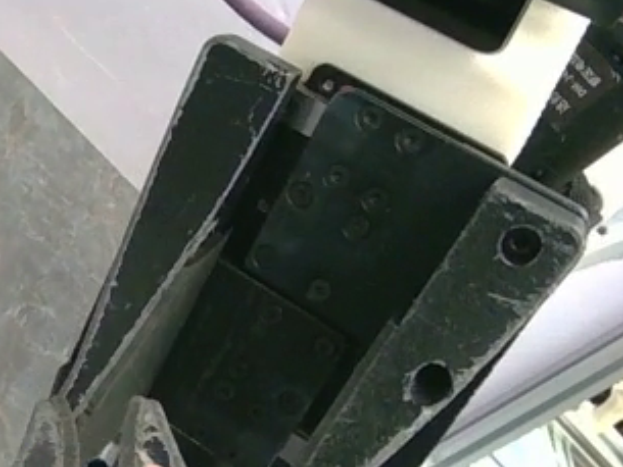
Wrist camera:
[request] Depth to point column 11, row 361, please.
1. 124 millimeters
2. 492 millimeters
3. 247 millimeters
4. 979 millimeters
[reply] 2.
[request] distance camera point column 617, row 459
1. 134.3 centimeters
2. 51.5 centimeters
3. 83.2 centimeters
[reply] 1.
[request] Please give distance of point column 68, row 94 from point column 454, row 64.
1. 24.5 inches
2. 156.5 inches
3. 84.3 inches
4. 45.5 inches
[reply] 1.
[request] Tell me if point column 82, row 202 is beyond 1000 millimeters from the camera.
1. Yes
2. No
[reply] 2.
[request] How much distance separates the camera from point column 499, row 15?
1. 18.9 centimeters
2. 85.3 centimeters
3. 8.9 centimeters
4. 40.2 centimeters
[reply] 1.
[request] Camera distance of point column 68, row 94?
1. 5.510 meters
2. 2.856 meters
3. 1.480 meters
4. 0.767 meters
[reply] 4.
